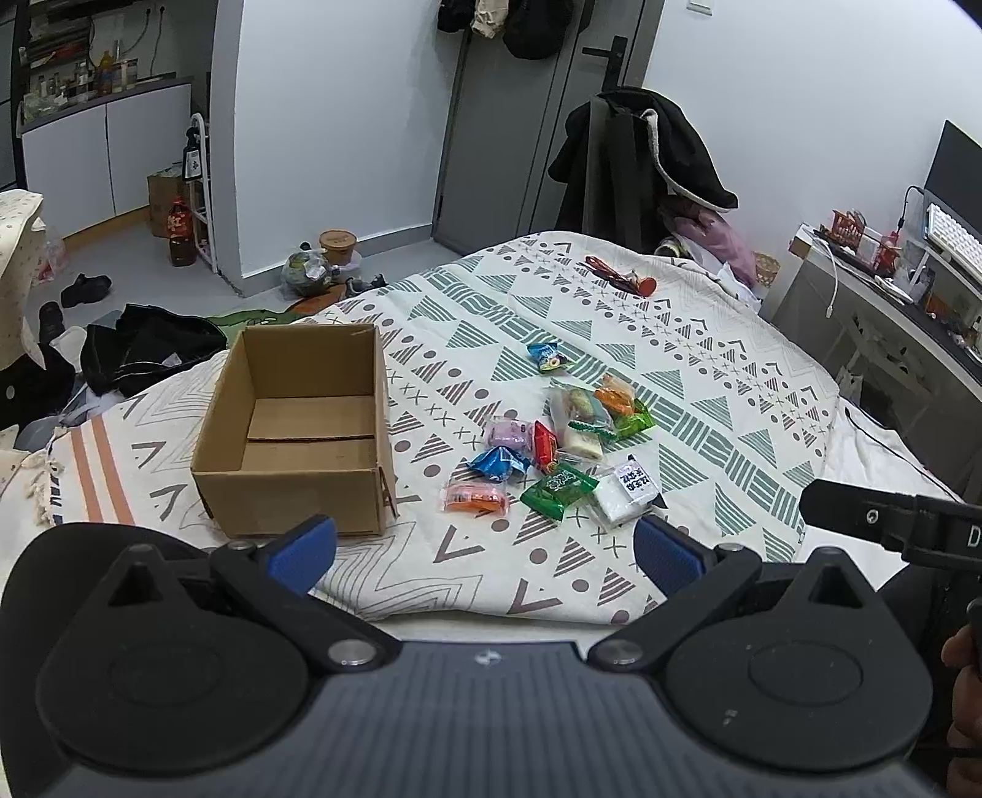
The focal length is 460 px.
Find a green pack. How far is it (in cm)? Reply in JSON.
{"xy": [557, 489], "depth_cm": 40.4}
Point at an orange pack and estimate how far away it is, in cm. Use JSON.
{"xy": [475, 498], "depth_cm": 40.8}
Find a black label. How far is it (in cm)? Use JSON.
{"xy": [625, 491], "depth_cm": 42.2}
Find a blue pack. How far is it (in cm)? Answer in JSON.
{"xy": [497, 463], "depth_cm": 43.6}
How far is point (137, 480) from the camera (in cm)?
36.0
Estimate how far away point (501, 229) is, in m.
1.712
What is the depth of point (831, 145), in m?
0.809
